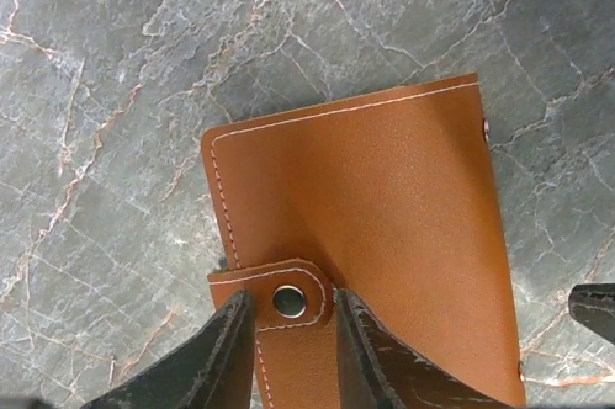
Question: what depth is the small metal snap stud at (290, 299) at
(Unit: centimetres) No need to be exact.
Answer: The depth of the small metal snap stud at (290, 299) is 15 centimetres.

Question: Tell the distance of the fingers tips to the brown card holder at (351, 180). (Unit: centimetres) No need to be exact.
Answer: From the fingertips, the distance to the brown card holder at (351, 180) comes to 4 centimetres.

